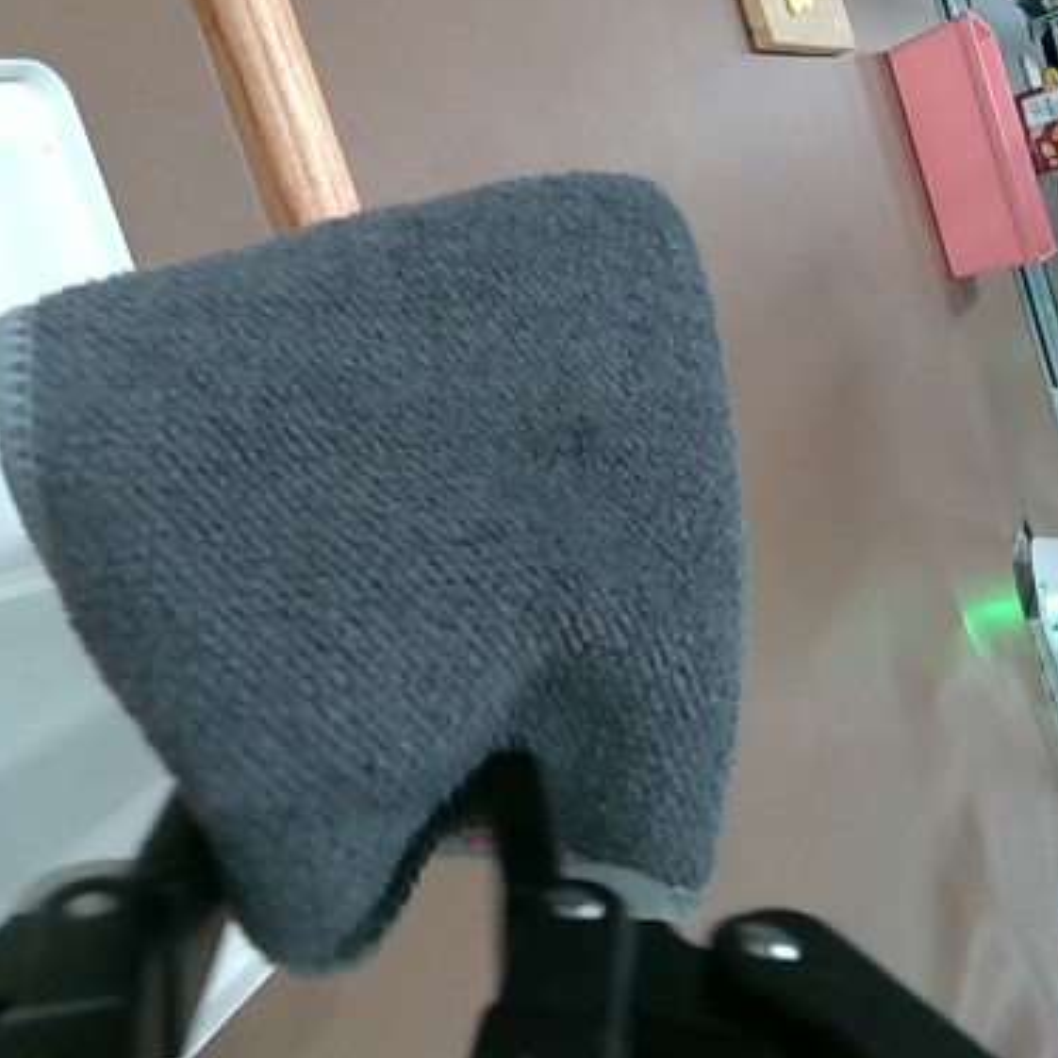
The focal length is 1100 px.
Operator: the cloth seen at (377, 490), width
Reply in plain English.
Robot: The physical width of the cloth seen at (377, 490) comes out to 8.0 cm.
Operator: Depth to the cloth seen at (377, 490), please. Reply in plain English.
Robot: The cloth seen at (377, 490) sits 12.7 cm from the camera.
